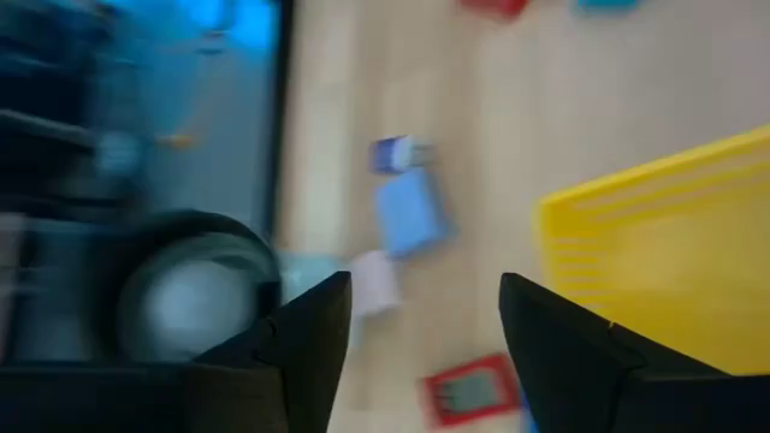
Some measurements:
### The yellow tray at pixel x=656, y=232 - right of the hand or not?
Yes

### how far forward along the gripper's axis is the blue block at pixel x=410, y=212 relative to the finger tips
Use cm. Just the number.
18

### how far ahead along the gripper direction is the yellow tray at pixel x=656, y=232
Use cm. Just the number.
10

### Does the hand's line of travel pass the blue block at pixel x=410, y=212 at a distance of 2 cm or less?
No

